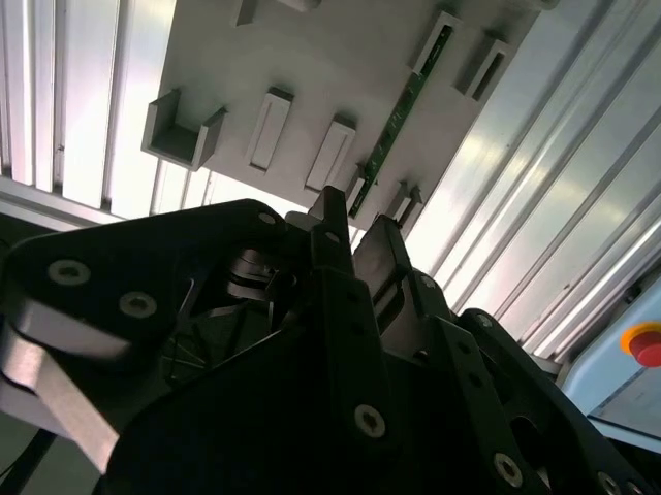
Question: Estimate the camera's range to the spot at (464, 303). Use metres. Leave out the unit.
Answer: 0.377

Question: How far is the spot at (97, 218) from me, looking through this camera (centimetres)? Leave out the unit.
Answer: 34.4

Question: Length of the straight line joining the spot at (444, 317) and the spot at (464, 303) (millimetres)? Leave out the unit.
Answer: 279

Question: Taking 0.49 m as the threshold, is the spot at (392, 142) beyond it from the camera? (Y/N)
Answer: N

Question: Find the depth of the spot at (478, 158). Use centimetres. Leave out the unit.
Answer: 30.0

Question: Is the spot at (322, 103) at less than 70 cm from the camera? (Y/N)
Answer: Y

